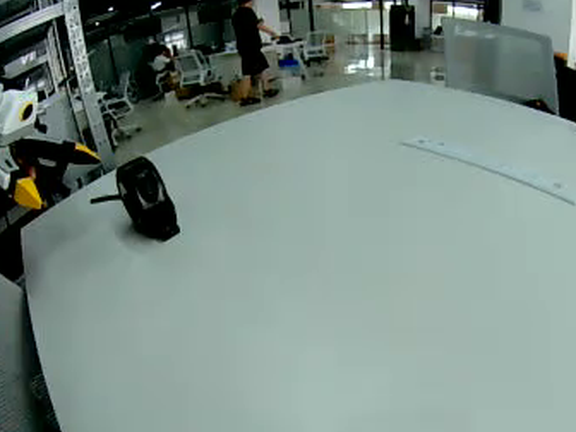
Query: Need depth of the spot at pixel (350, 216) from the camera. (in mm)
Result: The spot at pixel (350, 216) sits about 379mm away.
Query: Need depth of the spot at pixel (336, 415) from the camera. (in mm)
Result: The spot at pixel (336, 415) sits about 186mm away.
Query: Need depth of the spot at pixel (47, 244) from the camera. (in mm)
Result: The spot at pixel (47, 244) sits about 485mm away.
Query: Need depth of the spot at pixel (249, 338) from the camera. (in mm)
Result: The spot at pixel (249, 338) sits about 252mm away.
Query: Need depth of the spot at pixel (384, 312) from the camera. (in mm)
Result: The spot at pixel (384, 312) sits about 253mm away.
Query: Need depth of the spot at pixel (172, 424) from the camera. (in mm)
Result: The spot at pixel (172, 424) sits about 195mm away.
